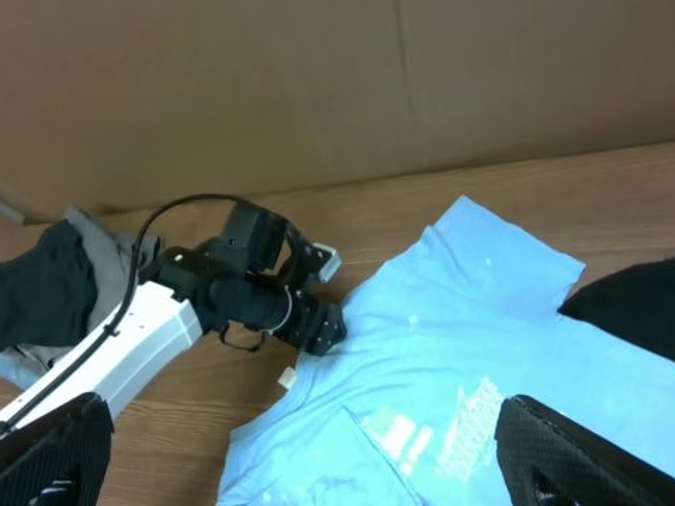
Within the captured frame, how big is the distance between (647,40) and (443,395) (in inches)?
18.49

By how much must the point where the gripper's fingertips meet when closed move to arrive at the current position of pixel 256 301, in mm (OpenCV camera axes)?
(-78, 17, 381)

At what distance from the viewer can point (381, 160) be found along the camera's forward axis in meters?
0.737

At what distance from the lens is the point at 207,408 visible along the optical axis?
2.131ft

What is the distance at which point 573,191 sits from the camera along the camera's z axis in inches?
26.37

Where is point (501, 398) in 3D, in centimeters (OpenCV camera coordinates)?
(19.3, 17.3, 55.7)

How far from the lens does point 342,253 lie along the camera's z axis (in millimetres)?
723

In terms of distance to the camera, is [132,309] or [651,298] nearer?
[132,309]

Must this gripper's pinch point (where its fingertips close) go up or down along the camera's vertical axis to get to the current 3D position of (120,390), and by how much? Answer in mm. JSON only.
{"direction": "down", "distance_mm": 76}

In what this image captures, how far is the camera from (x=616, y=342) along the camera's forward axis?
55.5cm

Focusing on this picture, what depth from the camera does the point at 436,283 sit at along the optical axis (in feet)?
2.151

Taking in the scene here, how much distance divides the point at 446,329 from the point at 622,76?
37.8 cm

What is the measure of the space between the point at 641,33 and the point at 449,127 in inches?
9.16

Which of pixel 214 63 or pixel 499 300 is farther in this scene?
pixel 499 300

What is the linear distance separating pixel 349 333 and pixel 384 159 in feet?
0.923

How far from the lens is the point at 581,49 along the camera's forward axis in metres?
0.543

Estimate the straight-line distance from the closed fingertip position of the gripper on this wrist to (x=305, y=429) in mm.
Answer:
541

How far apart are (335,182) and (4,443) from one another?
745 mm

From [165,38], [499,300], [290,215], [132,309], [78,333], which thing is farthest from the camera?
[290,215]

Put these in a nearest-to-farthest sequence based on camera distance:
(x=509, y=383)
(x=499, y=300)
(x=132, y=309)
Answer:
(x=132, y=309) → (x=509, y=383) → (x=499, y=300)

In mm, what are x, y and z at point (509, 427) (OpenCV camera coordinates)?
(34, 35, 93)

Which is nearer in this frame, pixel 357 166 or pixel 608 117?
pixel 608 117

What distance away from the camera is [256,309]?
479mm

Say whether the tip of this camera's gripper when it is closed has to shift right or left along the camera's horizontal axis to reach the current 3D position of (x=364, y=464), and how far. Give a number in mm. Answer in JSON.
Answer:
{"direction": "right", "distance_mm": 40}

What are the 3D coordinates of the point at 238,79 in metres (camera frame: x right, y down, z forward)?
(-0.129, -0.225, 0.581)

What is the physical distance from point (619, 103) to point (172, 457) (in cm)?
77.1

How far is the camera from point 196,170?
774mm
